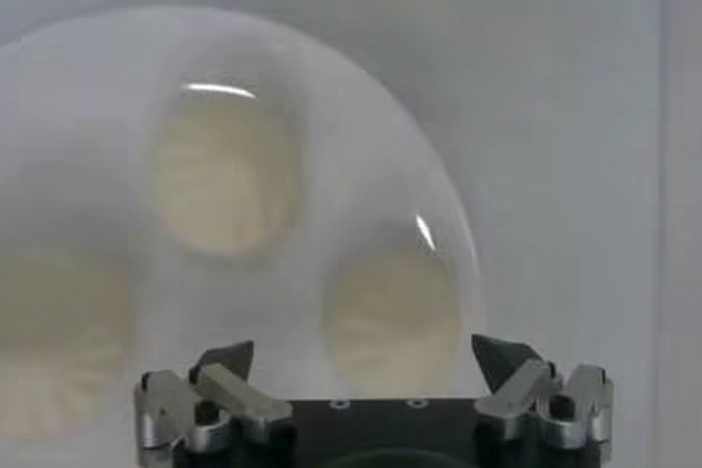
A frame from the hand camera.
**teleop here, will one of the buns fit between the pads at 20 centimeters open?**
Yes.

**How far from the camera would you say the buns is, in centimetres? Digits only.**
29.3

